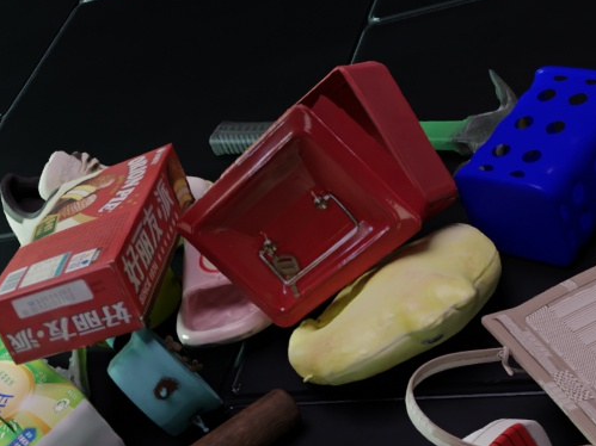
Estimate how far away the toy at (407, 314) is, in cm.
77.9
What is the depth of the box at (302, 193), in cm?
81.1
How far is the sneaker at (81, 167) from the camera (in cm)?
105.0
